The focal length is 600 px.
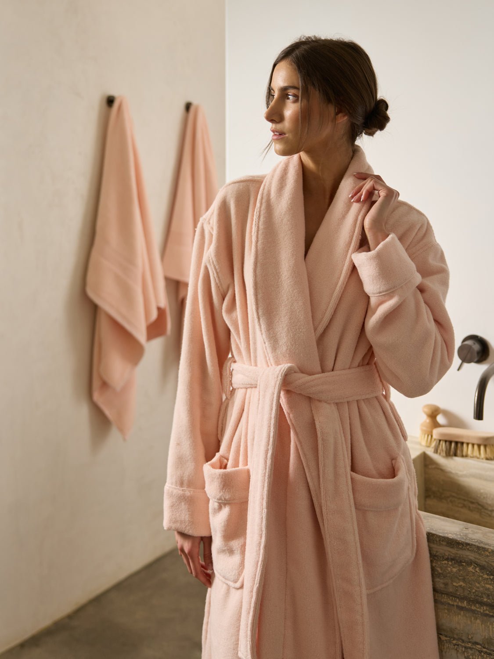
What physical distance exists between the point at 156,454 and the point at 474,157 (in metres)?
1.54

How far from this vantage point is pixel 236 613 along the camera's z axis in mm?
976

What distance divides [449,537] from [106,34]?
178 centimetres

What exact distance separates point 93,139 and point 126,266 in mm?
423

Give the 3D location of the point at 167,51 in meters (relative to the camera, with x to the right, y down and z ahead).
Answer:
(-0.29, -1.01, 2.16)

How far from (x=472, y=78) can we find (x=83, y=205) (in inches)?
46.9

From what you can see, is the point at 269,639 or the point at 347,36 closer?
the point at 269,639

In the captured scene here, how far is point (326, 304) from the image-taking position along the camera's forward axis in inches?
38.5

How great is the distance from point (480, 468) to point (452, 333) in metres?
0.55

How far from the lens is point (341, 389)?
98cm

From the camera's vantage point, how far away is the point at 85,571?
2.02 meters

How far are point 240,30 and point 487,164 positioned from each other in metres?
0.86

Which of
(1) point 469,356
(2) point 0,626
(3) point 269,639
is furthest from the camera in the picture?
(2) point 0,626

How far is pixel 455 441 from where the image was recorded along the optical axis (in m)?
1.47

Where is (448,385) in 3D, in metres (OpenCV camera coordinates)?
(0.53, 0.15, 1.56)

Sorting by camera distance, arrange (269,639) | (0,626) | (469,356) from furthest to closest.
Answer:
(0,626) → (469,356) → (269,639)

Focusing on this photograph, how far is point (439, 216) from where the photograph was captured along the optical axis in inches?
60.1

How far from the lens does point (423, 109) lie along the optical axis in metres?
1.52

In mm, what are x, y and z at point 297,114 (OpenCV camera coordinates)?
(81, -350, 969)

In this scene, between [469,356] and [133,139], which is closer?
[469,356]

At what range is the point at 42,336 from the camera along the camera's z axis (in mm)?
1812

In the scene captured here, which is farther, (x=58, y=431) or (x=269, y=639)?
(x=58, y=431)

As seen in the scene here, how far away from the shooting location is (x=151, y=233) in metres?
2.06
